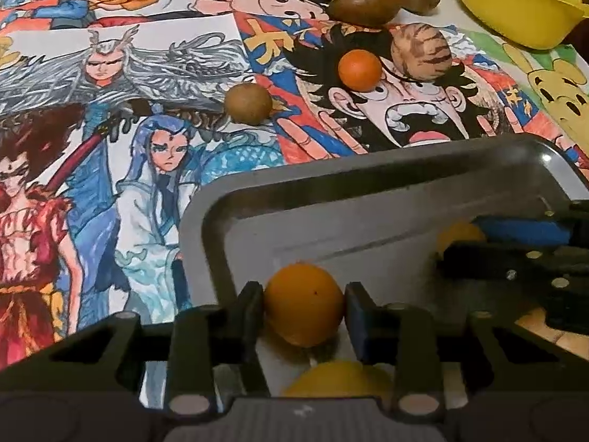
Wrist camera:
Is the yellow bowl at column 511, row 5 nearer the camera than the steel tray at column 216, row 242, or is it the reverse? Answer: The steel tray is closer.
Quick check: width of the small brown fruit at column 249, row 102? In centimetres, please. Answer: About 3.0 centimetres across.
Tell me: the small orange fruit at column 360, row 69 or the small brown fruit at column 249, row 102, which is nearer the camera? Answer: That would be the small brown fruit.
Distance of the striped fruit at column 421, row 51 from the lens? In centimetres, please. Answer: About 29.1 centimetres.
